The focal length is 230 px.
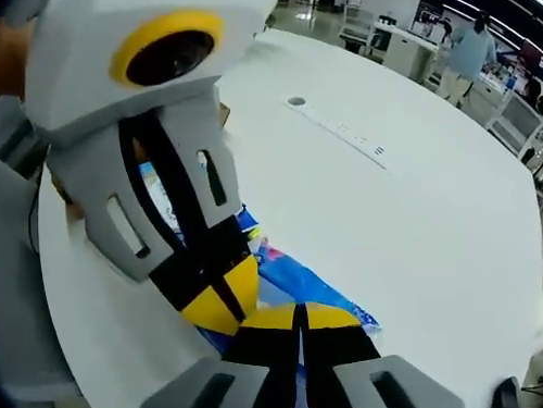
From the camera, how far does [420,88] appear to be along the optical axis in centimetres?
63.2

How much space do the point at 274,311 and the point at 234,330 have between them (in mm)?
30

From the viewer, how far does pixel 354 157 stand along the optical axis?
1.195ft

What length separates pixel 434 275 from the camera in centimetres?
23.6

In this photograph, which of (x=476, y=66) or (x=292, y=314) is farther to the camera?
(x=476, y=66)

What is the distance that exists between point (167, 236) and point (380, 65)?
38.96 inches

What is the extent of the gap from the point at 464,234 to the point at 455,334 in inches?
6.68

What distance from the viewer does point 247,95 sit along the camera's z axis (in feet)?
1.581

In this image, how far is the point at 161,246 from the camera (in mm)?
85

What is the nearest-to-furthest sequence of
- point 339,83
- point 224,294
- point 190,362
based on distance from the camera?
point 224,294 < point 190,362 < point 339,83

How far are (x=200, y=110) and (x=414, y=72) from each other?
3.268 metres

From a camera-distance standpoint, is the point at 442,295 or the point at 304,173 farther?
the point at 304,173

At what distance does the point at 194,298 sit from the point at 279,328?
41 millimetres

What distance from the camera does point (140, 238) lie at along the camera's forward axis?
0.080 metres

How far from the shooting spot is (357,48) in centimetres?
262.0

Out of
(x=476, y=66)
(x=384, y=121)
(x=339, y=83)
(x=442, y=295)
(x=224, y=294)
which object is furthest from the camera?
(x=476, y=66)

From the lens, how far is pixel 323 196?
0.311m

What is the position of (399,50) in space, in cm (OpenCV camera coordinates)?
(152.6, -194.8, 206.4)

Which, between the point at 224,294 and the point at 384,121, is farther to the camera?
the point at 384,121

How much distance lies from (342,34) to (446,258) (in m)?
3.323

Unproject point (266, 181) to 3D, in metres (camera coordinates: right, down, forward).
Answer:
(-0.007, -0.032, 0.325)

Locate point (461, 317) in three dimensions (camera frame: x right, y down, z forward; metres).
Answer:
(0.243, 0.153, 0.196)

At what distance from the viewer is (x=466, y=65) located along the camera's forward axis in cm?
131.9
